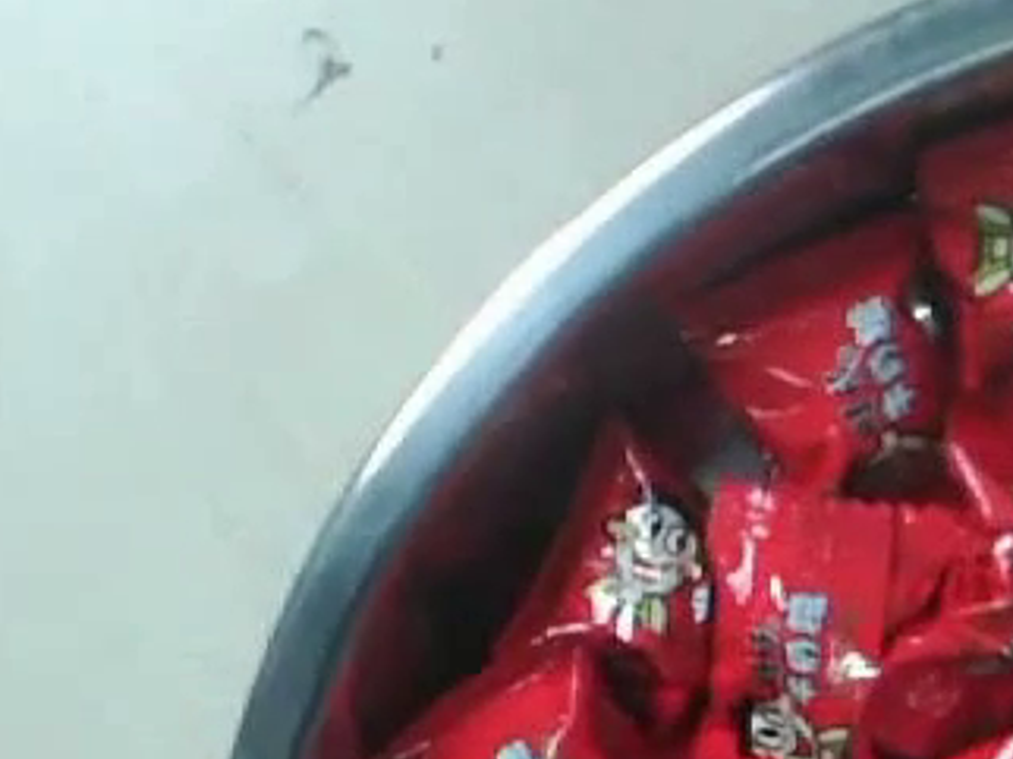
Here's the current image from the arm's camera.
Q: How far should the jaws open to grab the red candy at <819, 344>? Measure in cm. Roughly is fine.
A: 2
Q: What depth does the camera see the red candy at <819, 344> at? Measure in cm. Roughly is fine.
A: 17
